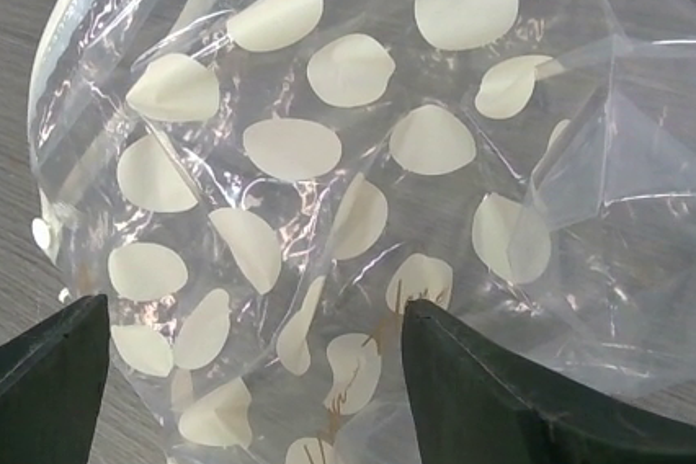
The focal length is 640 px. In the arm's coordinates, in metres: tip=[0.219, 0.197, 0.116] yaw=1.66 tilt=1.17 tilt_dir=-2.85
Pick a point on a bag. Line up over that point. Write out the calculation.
Bag: at (356, 75)
Where the gripper would land: (323, 329)
Gap right in the image ~ 0.014 m
Gap up in the image ~ 0.078 m
Image right, in the arm's axes = (cos(yaw), sin(yaw)) = (cos(1.66), sin(1.66)) = (-0.089, 0.996)
Image up, in the arm's axes = (-sin(yaw), cos(yaw)) = (-0.996, -0.089)
Move = gap right * image right + gap up * image up = 0.014 * (-0.089, 0.996) + 0.078 * (-0.996, -0.089) = (-0.079, 0.007) m
Target = tip + move = (0.219, 0.197) + (-0.079, 0.007) = (0.140, 0.204) m
Distance to move = sqrt((-0.079)**2 + 0.007**2) = 0.079 m
Already lined up (within 0.02 m)? 0.079 >= 0.02, so no
